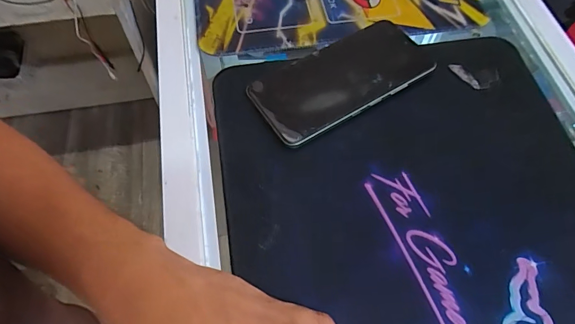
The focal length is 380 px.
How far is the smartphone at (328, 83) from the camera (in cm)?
34.7
